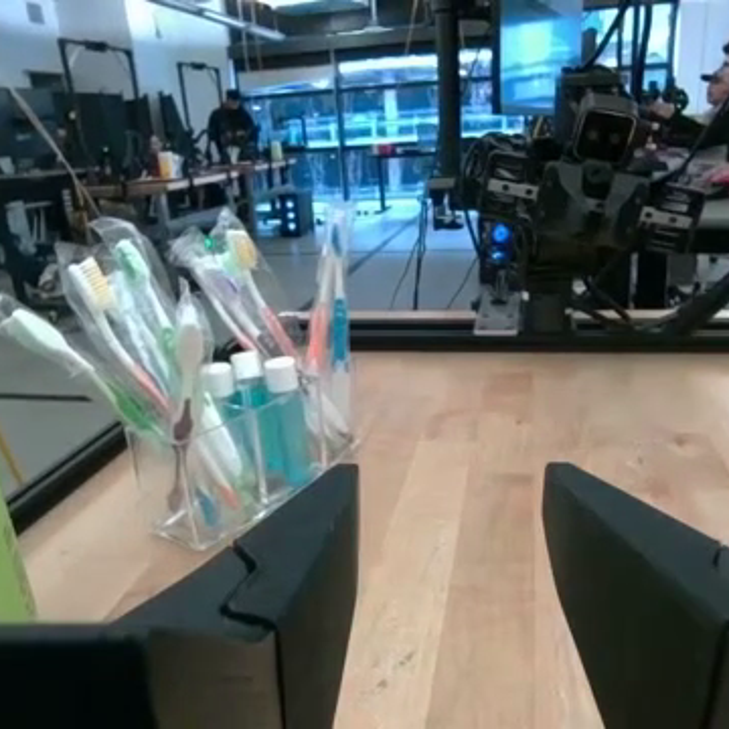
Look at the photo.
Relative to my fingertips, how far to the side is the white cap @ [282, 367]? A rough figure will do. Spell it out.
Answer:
left nine centimetres
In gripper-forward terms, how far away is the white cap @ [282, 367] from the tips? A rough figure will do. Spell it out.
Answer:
thirty-four centimetres
